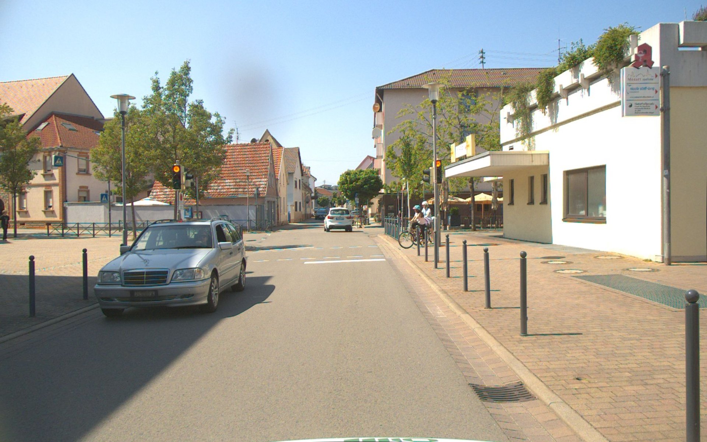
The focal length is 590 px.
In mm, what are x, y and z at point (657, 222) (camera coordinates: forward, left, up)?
(14118, -7079, -121)

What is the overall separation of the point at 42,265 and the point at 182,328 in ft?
39.4

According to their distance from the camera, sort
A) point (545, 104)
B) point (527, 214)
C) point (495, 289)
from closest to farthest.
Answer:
point (495, 289) → point (545, 104) → point (527, 214)

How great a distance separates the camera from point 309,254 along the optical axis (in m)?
20.4

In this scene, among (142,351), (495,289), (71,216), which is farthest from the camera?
(71,216)

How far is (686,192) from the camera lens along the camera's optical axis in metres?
13.9

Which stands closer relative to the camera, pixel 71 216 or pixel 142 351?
pixel 142 351

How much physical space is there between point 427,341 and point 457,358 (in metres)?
0.76

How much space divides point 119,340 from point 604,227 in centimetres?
1361

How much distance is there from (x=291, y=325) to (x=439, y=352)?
2.35 m

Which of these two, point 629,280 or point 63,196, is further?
point 63,196

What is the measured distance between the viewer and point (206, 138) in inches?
1087

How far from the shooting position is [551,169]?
2048cm

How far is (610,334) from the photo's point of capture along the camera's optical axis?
6993 mm

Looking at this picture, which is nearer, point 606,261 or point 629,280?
point 629,280

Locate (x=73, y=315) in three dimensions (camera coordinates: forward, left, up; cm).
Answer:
(931, 447, -146)

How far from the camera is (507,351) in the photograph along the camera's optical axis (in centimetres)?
646

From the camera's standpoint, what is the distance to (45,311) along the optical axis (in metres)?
9.44

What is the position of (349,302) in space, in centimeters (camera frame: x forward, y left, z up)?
(995, 17, -136)

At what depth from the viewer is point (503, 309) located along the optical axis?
8854 millimetres

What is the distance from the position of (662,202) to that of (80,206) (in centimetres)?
5069

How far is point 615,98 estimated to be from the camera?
1589cm

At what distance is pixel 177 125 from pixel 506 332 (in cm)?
2110
